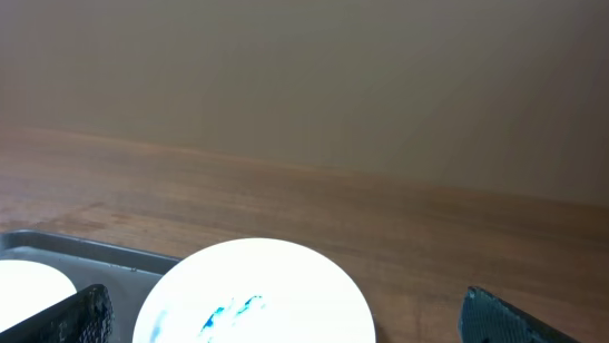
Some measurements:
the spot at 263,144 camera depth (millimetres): 637
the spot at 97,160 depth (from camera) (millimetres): 585
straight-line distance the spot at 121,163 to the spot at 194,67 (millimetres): 200
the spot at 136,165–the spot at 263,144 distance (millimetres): 215
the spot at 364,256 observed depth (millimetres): 421
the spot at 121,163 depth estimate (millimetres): 584
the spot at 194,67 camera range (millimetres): 597
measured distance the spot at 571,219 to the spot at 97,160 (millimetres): 745
